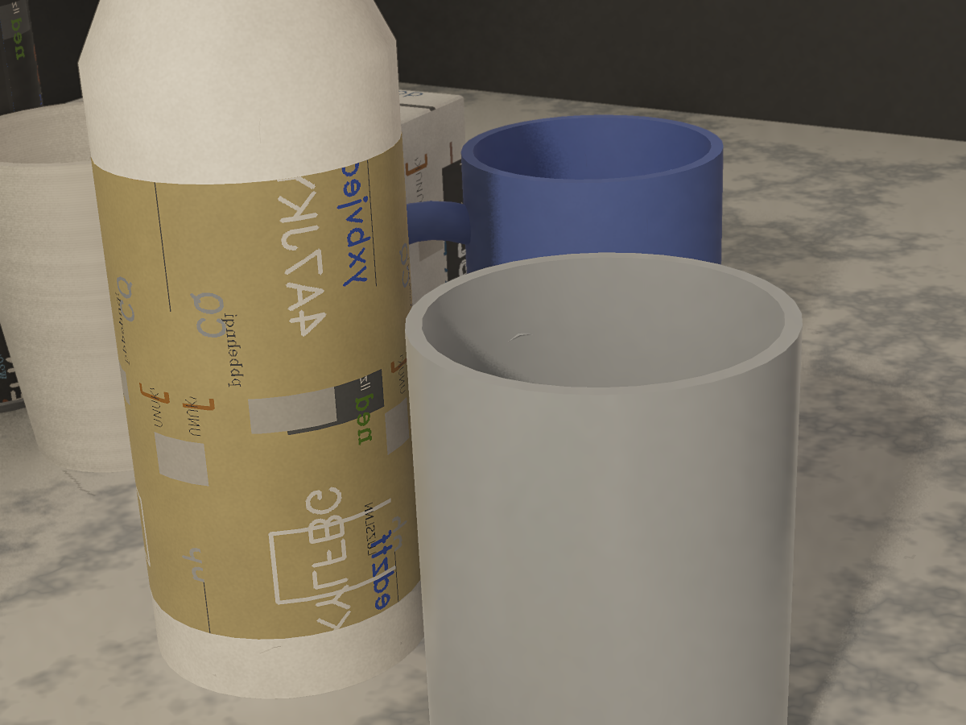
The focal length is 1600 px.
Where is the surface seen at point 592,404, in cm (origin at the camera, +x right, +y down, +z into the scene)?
(1.7, 0.7, 25.4)

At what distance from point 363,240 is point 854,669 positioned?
14.1cm

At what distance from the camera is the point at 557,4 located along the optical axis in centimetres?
83.1

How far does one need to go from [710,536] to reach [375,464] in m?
0.091

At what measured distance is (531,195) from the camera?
38.1 centimetres

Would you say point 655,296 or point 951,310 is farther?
point 951,310

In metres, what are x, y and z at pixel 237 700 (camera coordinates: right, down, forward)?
(-0.053, 0.073, 0.345)

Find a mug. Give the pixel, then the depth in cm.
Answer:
(605, 491), 25.9 cm

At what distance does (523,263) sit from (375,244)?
3.1 cm

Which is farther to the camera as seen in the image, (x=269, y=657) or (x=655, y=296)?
(x=269, y=657)

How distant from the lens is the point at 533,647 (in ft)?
0.899

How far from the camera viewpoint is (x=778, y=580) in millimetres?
284

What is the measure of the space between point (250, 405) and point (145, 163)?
0.170ft

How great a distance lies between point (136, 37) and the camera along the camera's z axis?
0.979 feet

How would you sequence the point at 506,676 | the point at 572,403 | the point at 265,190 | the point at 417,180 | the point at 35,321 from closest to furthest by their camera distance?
the point at 572,403, the point at 506,676, the point at 265,190, the point at 35,321, the point at 417,180

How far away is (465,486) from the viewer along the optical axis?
10.65 inches

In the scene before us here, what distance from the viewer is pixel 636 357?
0.322 metres

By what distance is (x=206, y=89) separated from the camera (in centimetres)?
29.4
